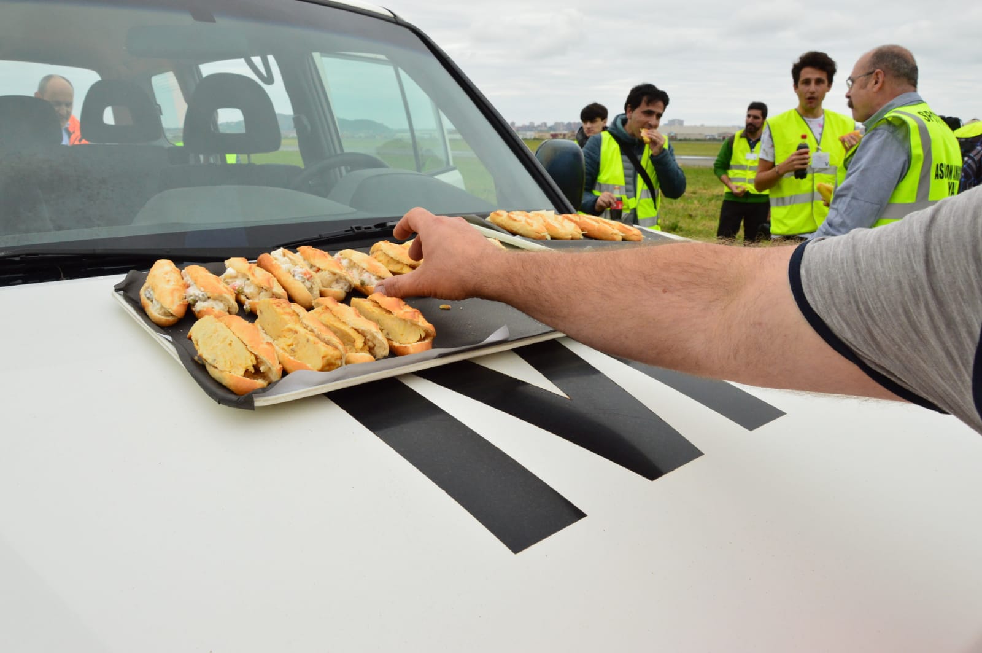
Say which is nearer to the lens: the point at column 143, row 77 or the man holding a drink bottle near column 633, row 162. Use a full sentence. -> Comparing the point at column 143, row 77 with the man holding a drink bottle near column 633, row 162, the nearer to the camera is the point at column 143, row 77.
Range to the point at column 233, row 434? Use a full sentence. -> The z-distance from the camera to the point at column 233, row 434 is 1.15 m.
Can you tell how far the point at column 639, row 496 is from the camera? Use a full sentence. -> In this image, the depth of the point at column 639, row 496 is roughly 1.12 m.
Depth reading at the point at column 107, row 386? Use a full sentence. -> Along the camera's viewing axis, the point at column 107, row 386 is 1.22 m out.
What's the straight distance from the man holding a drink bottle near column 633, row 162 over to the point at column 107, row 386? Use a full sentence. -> The 3D distance between the man holding a drink bottle near column 633, row 162 and the point at column 107, row 386 comes to 3.91 m.
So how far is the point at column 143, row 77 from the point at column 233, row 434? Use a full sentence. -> From the point at column 143, row 77 to the point at column 233, row 434 it is 0.91 m.
